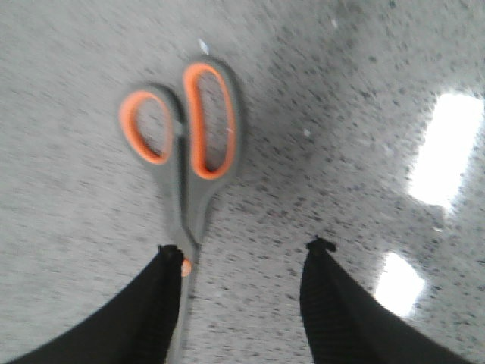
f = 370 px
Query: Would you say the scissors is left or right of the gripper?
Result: Should be left.
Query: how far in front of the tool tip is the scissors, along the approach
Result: Something like 9.7 cm.
